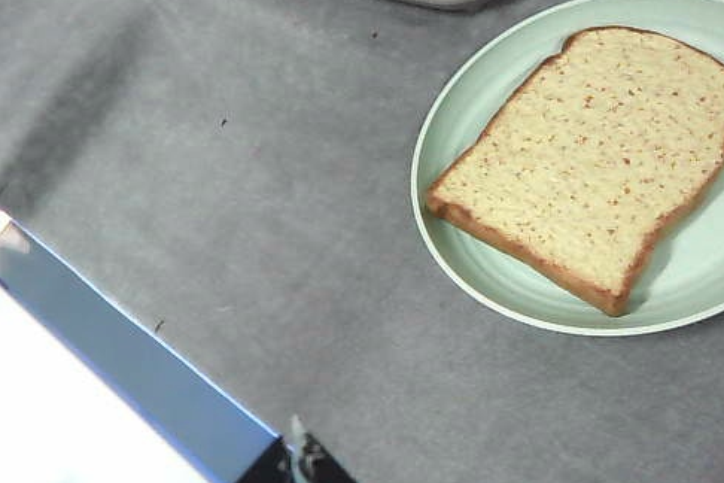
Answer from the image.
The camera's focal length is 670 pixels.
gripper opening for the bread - 109 millimeters.
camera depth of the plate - 324 millimeters.
